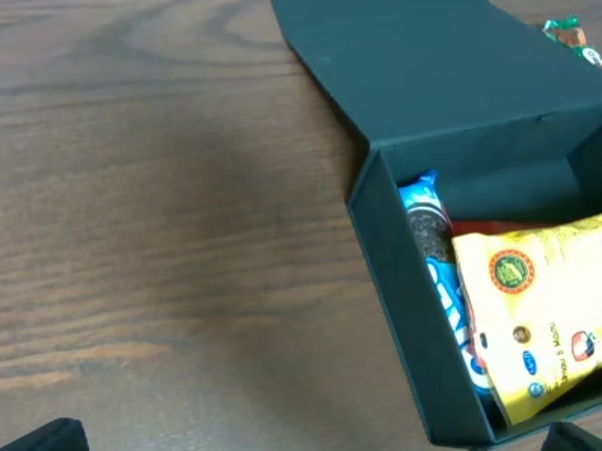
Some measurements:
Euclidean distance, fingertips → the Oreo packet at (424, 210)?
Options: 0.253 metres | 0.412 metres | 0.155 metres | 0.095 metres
0.253 metres

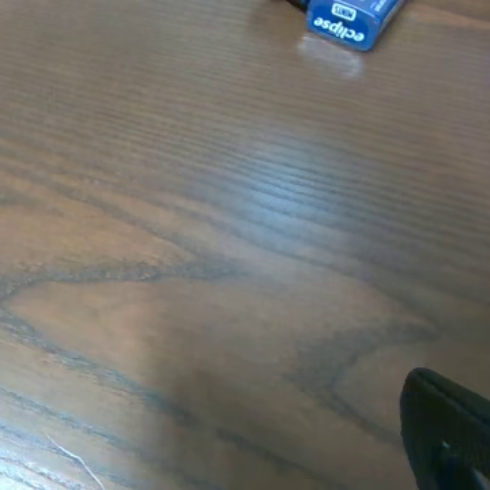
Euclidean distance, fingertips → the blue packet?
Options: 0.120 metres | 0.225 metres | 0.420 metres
0.225 metres

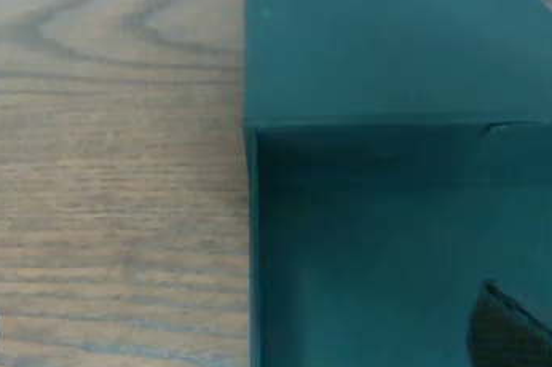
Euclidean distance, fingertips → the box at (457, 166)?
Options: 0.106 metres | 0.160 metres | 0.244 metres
0.244 metres

